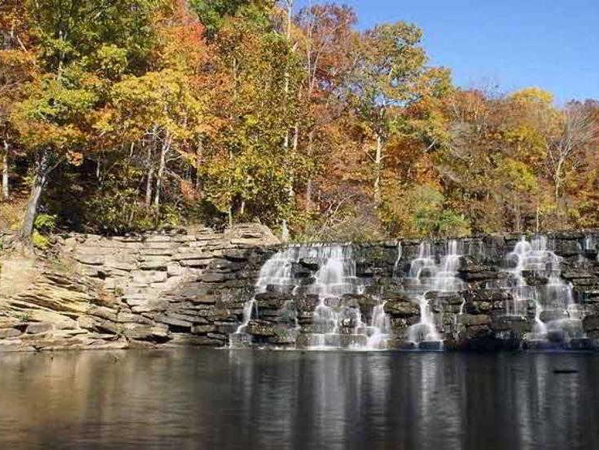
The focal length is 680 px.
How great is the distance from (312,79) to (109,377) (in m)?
27.6

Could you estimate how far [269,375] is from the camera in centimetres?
1392

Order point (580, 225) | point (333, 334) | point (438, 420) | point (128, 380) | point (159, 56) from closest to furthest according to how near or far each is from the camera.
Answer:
point (438, 420), point (128, 380), point (333, 334), point (159, 56), point (580, 225)

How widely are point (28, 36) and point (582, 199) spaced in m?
30.5

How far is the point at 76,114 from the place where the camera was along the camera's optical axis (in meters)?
22.4

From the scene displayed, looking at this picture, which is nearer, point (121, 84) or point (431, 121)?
point (121, 84)

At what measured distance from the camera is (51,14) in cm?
2238

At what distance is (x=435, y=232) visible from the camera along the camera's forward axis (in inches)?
1355

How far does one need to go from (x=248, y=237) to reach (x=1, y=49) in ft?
38.2

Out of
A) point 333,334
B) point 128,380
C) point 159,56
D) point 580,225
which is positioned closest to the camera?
point 128,380

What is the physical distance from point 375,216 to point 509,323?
47.1ft

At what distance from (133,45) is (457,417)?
19.2 meters

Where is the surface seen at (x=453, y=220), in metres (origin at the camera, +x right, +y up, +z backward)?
(7.84, 0.21, -34.49)

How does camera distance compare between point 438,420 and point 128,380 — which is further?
point 128,380

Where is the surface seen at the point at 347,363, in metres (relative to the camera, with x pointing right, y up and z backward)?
(1.15, -3.30, -16.15)

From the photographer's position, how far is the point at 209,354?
1885cm

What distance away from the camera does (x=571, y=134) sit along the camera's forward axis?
40450mm

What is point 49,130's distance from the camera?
70.9 ft

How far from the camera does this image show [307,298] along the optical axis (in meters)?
22.2

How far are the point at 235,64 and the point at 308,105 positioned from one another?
399 cm

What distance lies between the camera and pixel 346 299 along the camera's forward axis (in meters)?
21.9

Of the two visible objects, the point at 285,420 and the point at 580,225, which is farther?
the point at 580,225

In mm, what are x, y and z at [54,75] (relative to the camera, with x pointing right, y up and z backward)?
(-8069, 4908, -22369)
